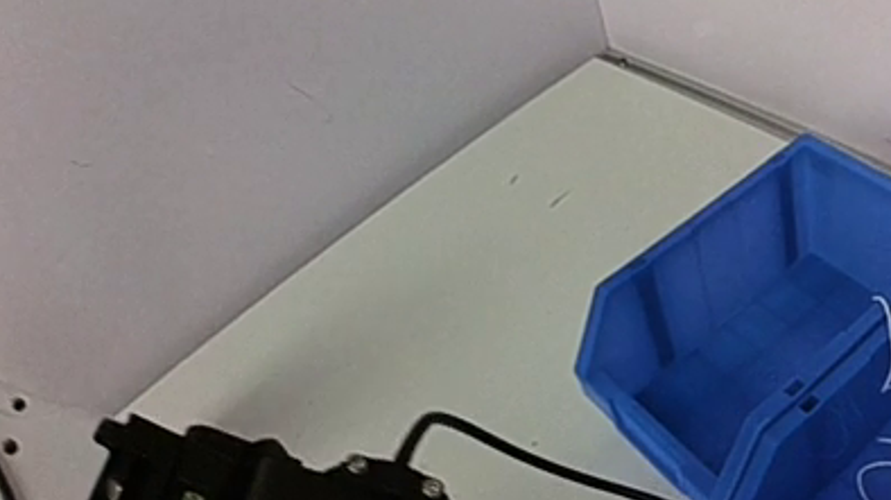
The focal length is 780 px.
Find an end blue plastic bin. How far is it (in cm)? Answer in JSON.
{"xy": [704, 338], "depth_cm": 58.3}
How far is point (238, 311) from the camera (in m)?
0.749
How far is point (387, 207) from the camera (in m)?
0.797
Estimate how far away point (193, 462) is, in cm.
26.2
